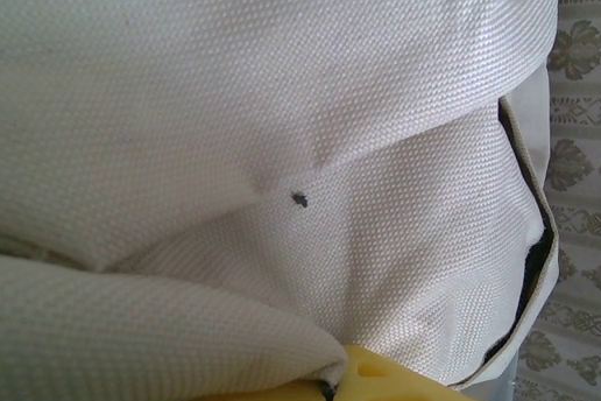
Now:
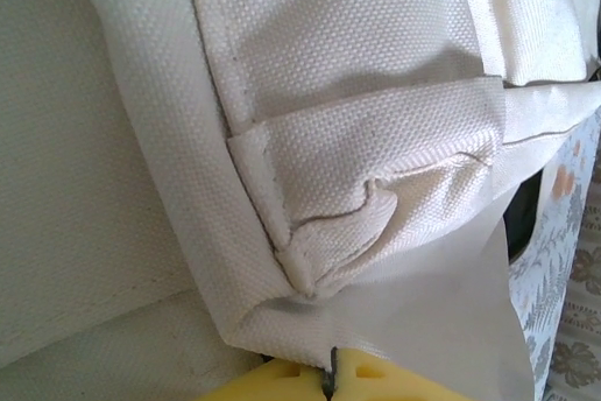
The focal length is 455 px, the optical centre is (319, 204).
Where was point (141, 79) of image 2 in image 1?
moved
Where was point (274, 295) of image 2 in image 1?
moved
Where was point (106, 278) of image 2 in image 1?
out of view
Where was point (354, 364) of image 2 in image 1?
on the gripper
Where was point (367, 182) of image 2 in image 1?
moved
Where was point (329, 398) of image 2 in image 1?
on the gripper
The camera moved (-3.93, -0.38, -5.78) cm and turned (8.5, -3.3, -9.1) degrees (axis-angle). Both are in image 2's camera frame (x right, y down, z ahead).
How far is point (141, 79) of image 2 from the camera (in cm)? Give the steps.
Match in image 1: it moved, so can't triangulate
Depth: about 7.0 cm
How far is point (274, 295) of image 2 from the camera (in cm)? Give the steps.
Match in image 1: it moved, so can't triangulate
Depth: about 8.4 cm
